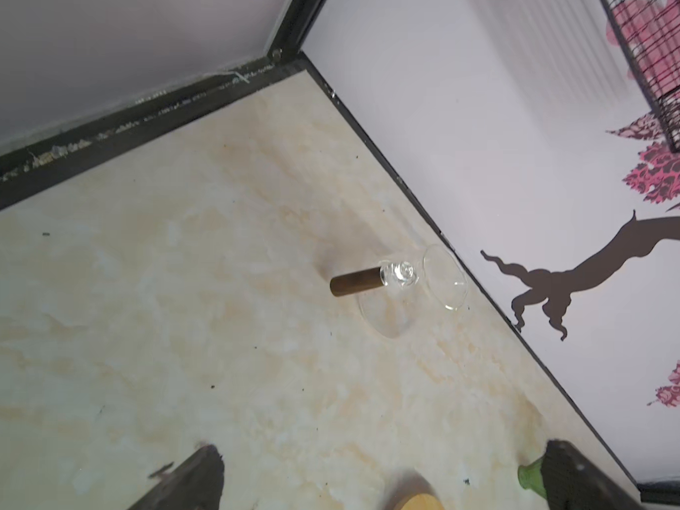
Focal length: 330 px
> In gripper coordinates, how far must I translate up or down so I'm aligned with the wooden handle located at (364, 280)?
0.076 m down
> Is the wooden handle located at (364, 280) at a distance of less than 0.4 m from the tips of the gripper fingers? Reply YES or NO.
YES
